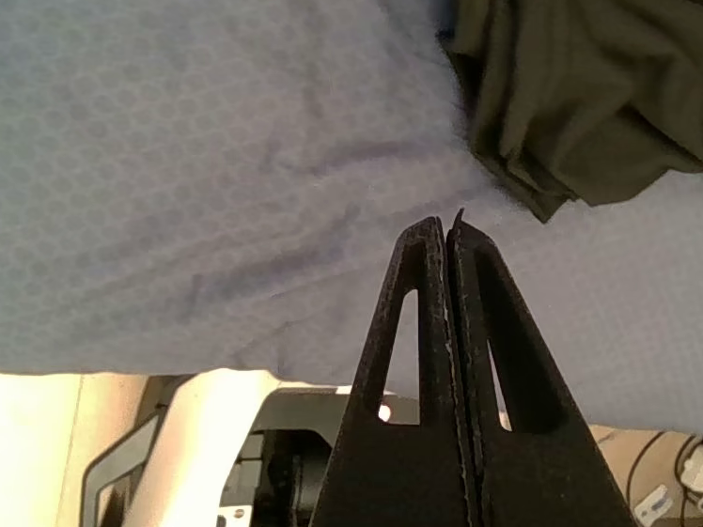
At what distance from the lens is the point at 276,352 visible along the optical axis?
0.946 feet

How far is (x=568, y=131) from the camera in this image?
0.746ft

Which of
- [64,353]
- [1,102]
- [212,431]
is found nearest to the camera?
[1,102]

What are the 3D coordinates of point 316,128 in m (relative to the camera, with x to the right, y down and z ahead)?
(-0.013, -0.051, 0.230)

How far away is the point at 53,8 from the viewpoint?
198 millimetres

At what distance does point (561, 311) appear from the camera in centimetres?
30.2

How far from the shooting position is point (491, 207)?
259mm

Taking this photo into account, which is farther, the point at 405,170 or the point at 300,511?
the point at 300,511

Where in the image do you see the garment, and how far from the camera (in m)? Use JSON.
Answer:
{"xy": [633, 55], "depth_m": 0.229}

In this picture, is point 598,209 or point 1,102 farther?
point 598,209

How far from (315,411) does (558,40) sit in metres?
0.554

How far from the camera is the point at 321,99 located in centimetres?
22.7

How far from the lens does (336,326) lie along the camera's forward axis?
277 millimetres

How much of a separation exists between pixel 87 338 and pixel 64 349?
0.012 metres

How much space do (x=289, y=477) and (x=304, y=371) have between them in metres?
0.489

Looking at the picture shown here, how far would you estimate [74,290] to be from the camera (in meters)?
0.242

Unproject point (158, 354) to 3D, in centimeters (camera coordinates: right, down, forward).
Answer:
(-8.4, 4.0, 27.4)

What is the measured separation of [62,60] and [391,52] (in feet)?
0.369
